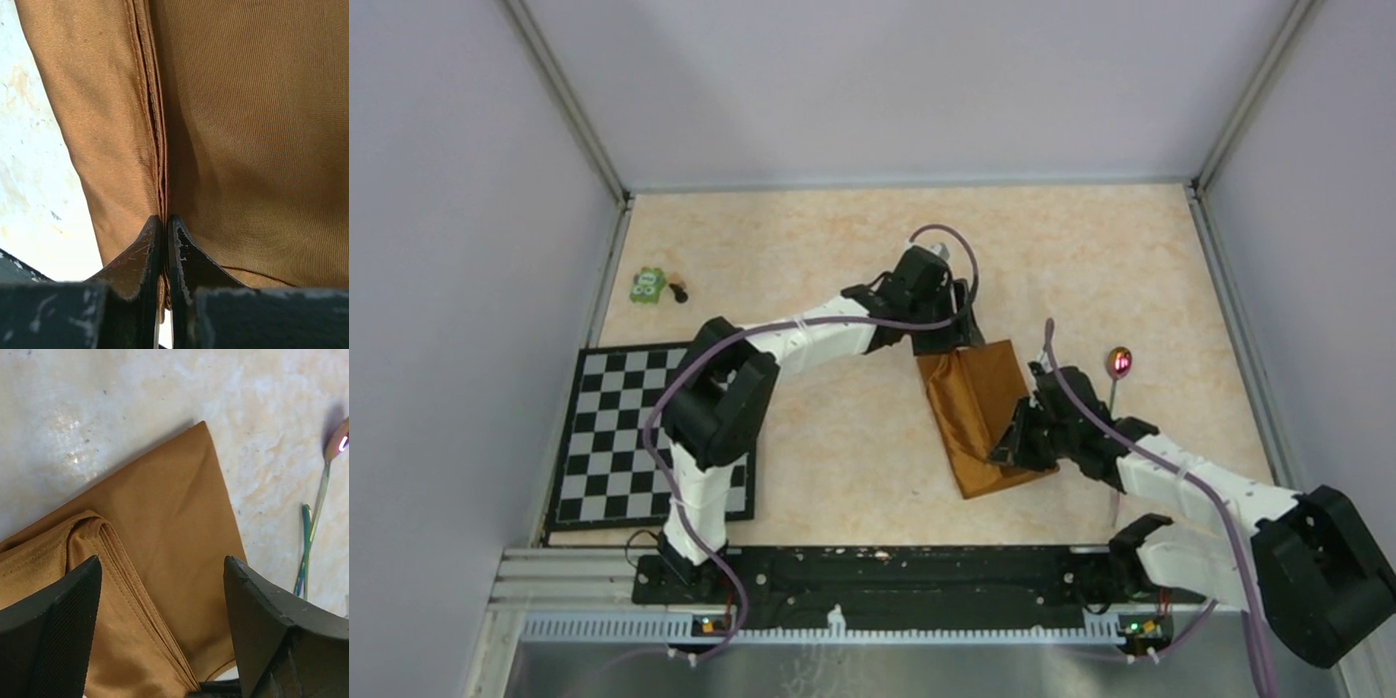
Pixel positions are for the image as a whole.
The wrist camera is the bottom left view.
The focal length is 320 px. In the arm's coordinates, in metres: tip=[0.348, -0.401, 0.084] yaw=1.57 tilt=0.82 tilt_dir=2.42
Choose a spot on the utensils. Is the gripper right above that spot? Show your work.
Utensils: at (315, 520)
Spot straight below the gripper: (111, 534)
Error right in the image ≈ 0.246 m
Error up in the image ≈ -0.033 m, after correcting for the viewing angle (in raw pixels, the point is above the landing spot)
Image right, in the arm's axes = (cos(yaw), sin(yaw)) = (cos(1.57), sin(1.57)) = (0.001, 1.000)
Image up, in the arm's axes = (-sin(yaw), cos(yaw)) = (-1.000, 0.001)
Move = error right * image right + error up * image up = 0.246 * (0.001, 1.000) + (-0.033) * (-1.000, 0.001) = (0.033, 0.246) m
Target = tip + move = (0.348, -0.401) + (0.033, 0.246) = (0.381, -0.155) m
Distance to move = sqrt(0.033^2 + 0.246^2) = 0.248 m
Lined up (within 0.02 m)? 0.248 >= 0.02, so no
